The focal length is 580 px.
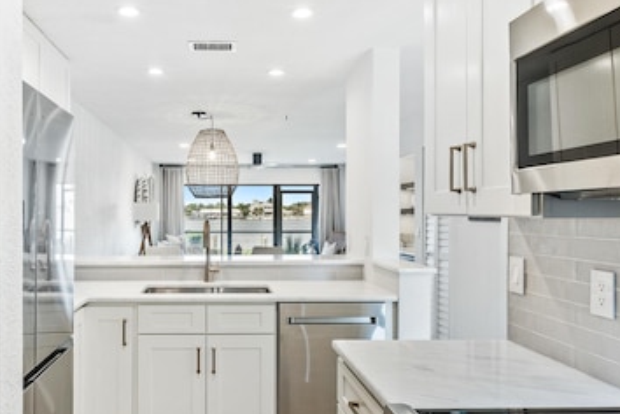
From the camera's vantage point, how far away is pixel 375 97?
3.74 metres

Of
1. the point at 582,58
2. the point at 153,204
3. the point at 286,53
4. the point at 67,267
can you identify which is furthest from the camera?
the point at 153,204

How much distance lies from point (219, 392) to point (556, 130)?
2.52m

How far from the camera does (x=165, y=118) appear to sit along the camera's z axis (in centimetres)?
613

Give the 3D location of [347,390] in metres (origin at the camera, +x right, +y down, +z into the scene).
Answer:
(0.11, 0.57, 1.87)

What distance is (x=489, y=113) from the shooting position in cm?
161

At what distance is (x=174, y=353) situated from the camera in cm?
316

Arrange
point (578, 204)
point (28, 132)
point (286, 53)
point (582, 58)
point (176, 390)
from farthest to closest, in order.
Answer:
point (286, 53), point (176, 390), point (28, 132), point (578, 204), point (582, 58)

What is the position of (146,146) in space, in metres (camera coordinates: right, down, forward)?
(-2.46, -0.91, 8.45)

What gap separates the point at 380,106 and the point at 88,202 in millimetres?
3275

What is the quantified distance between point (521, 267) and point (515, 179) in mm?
773

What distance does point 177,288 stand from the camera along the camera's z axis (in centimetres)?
369

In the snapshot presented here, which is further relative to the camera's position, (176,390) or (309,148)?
(309,148)

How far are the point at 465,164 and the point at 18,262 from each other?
4.00 ft

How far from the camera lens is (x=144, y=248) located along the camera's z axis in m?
5.89

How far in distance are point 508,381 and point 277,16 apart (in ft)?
7.17

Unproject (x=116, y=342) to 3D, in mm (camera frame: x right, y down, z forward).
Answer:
(-1068, 749, 3100)

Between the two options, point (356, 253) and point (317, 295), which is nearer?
point (317, 295)

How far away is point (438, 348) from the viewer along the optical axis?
75.0 inches

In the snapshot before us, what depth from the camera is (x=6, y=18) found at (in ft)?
3.42

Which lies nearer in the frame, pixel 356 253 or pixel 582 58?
pixel 582 58

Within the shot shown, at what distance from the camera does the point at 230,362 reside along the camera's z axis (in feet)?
10.5

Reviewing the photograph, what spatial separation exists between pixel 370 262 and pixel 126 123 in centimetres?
373
